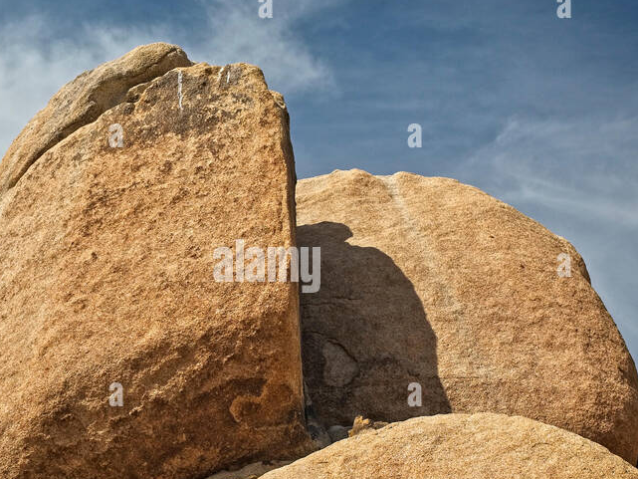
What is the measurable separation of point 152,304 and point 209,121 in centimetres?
233

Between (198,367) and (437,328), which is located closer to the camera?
(198,367)

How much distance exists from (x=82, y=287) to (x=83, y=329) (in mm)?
529

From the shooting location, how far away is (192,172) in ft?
34.4

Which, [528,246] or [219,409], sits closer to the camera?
[219,409]

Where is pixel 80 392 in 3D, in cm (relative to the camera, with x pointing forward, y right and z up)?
(919, -216, -138)

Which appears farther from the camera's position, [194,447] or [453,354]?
[453,354]

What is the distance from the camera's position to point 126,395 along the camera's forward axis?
911cm

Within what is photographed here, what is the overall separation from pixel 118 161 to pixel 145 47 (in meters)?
2.07

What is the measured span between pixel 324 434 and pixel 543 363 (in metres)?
2.44

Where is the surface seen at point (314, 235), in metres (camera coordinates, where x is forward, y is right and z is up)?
(12.83, -0.06, 0.05)

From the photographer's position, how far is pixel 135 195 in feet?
34.6

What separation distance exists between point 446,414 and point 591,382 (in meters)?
2.39

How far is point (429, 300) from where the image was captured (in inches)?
447

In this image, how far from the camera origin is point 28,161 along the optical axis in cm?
1203

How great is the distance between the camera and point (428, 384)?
10.5m

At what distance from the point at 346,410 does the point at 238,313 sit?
1923 millimetres

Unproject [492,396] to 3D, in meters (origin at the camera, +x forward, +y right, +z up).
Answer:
(10.33, 1.73, -1.57)

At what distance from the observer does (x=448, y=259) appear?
1189 centimetres

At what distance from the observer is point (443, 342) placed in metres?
10.9

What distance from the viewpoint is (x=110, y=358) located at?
929cm
